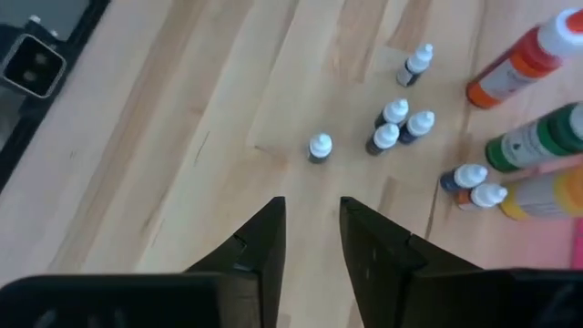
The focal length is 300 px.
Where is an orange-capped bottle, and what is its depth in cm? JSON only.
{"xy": [551, 41], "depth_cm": 20.0}
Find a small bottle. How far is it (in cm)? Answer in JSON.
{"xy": [417, 63], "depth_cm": 25.1}
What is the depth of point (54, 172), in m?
0.262
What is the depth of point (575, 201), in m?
0.190
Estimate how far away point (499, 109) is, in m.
0.279
